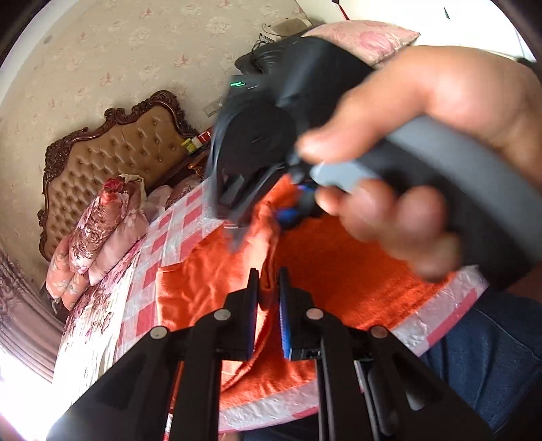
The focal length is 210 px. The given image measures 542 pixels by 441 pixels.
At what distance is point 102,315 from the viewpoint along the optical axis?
2.259ft

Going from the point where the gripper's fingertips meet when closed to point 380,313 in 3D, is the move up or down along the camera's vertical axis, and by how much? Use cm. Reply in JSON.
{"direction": "down", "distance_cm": 3.5}

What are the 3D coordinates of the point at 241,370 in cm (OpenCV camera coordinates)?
(-2.5, 12.7, 14.6)

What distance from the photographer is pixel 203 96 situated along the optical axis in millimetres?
1322

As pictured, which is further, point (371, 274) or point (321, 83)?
point (371, 274)

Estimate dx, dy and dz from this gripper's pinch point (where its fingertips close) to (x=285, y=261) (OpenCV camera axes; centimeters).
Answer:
(1.7, 0.7, 9.4)

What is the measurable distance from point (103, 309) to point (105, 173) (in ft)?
3.599

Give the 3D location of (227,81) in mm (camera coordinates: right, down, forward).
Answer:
(-326, -1088, 1318)

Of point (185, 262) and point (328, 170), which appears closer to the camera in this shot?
point (328, 170)

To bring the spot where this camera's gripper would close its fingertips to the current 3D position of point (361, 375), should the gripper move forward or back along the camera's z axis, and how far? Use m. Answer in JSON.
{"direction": "back", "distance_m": 0.070}

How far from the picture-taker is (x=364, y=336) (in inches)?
2.83

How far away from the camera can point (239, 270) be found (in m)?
0.245

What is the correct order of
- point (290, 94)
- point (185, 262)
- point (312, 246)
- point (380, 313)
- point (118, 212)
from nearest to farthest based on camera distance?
point (290, 94) < point (380, 313) < point (312, 246) < point (185, 262) < point (118, 212)

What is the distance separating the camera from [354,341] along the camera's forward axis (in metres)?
0.071

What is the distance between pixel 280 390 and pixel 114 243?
1.233 metres

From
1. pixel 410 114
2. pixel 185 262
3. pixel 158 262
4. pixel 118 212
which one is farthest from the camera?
pixel 118 212

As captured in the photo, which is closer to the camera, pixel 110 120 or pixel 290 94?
pixel 290 94

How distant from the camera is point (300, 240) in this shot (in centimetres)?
23.7

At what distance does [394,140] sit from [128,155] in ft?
5.615

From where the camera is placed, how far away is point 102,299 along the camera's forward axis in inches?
32.22

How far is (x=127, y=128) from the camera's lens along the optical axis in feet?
3.829

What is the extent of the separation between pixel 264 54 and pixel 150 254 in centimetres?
133.7

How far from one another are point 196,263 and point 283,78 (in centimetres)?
25.9

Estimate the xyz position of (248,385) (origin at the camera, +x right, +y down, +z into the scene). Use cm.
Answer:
(-1.8, 13.7, 13.8)

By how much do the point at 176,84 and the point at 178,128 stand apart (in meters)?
0.367

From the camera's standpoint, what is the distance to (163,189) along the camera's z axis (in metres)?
1.367

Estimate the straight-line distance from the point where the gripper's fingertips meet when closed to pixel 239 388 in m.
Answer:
0.113
